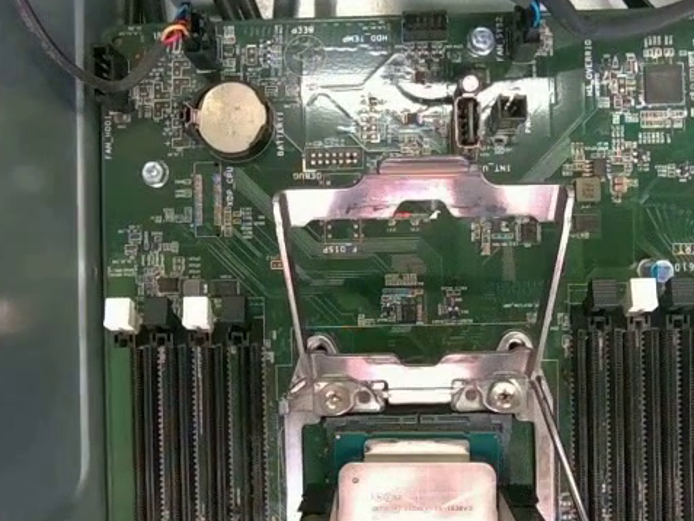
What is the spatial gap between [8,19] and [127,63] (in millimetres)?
37

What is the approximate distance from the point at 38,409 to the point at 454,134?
0.413ft

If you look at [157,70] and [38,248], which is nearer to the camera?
[38,248]

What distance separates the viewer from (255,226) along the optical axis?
0.17 metres

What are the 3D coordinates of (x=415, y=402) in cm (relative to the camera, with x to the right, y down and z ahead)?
(1.9, 3.9, 15.7)

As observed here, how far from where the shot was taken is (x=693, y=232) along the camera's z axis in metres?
0.16

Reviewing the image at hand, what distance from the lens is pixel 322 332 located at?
0.540ft

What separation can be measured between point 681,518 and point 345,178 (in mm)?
134

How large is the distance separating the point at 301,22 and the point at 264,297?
8.0 cm

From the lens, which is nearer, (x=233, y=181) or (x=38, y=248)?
(x=38, y=248)

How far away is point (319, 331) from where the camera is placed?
6.48 inches

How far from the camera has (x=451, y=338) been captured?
0.16m

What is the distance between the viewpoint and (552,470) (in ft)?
0.51

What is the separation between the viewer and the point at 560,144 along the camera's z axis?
6.37 inches

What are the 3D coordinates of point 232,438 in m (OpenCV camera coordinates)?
(-0.032, 0.050, 0.164)

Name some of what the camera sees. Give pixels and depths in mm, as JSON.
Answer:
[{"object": "cpu cover", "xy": [427, 240], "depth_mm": 164}]

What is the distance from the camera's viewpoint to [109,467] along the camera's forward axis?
167 millimetres
